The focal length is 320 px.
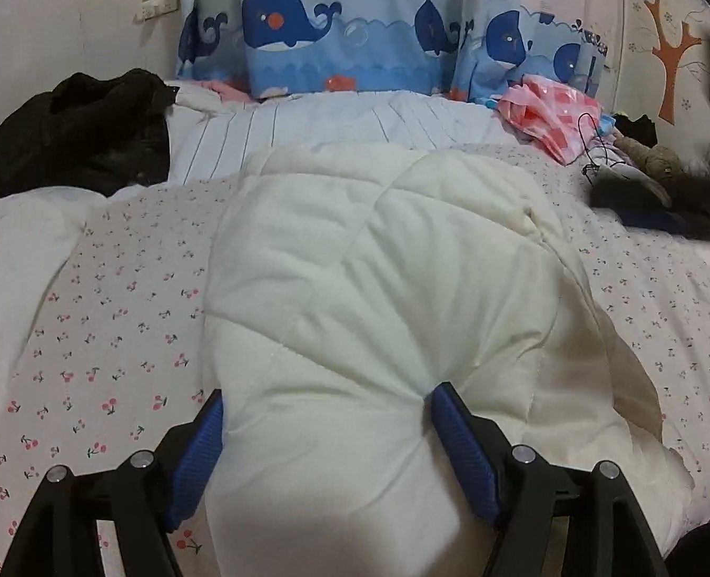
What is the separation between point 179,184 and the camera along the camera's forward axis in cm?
48.8

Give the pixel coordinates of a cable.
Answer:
[591, 166]

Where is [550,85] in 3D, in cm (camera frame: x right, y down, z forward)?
(63.8, -66.2, 75.3)

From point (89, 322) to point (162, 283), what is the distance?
9.0 cm

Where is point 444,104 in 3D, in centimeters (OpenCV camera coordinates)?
(24.6, -49.8, 75.3)

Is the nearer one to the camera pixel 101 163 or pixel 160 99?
pixel 101 163

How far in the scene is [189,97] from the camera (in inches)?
24.05

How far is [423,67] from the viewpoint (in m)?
0.853

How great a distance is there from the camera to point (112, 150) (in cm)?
41.7

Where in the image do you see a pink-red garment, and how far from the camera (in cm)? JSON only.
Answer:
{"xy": [552, 116], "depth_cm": 65.8}

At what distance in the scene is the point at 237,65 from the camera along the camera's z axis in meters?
0.731

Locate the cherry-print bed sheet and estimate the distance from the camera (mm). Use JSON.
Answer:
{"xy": [110, 337], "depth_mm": 231}

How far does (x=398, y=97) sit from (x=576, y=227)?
581mm

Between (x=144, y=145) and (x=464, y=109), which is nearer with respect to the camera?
(x=144, y=145)

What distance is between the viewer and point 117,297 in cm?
26.9

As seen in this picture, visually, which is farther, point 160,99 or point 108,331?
point 160,99

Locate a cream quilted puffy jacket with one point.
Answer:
(384,284)

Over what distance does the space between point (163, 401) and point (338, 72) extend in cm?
93.2

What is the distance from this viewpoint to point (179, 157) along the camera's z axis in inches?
20.92

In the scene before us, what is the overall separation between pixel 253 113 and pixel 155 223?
42.2cm

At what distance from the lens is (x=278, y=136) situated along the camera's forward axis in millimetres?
598

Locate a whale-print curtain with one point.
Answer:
[342,26]
